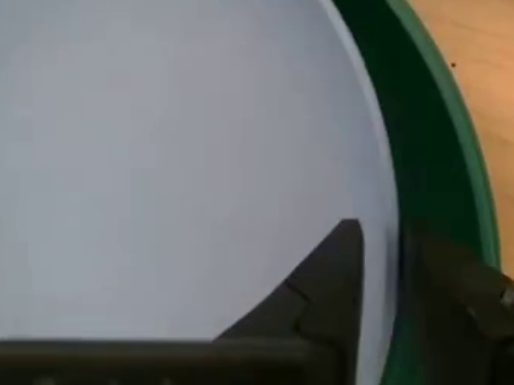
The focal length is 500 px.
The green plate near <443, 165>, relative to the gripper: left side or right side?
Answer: right
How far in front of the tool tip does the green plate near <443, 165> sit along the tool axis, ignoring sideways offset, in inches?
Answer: Around 1 in forward.
